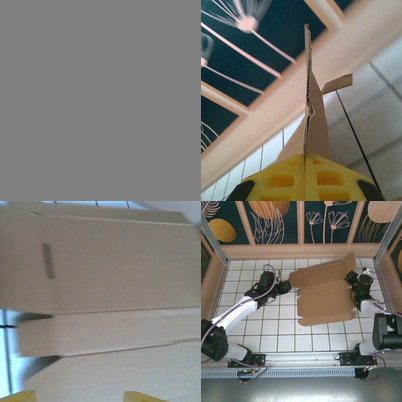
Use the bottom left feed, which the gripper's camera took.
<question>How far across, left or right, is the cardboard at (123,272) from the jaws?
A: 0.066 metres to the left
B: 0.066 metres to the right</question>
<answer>B</answer>
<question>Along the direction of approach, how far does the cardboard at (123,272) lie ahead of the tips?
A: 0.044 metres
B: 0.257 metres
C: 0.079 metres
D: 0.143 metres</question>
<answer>B</answer>
